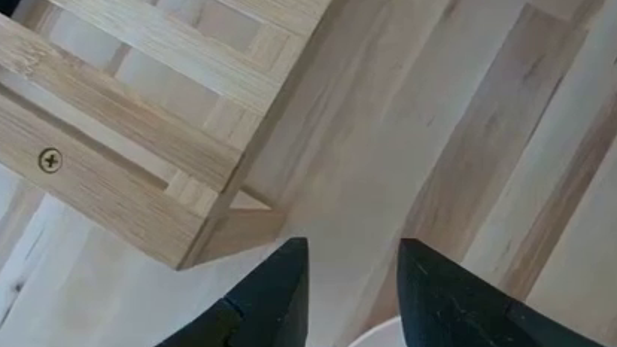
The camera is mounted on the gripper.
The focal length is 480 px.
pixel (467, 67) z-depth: 31.2 centimetres.
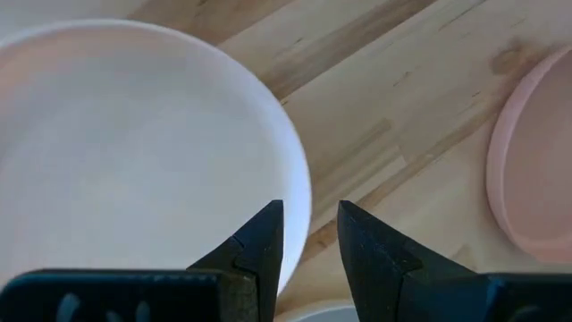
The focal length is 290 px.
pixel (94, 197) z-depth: 15.8 centimetres.
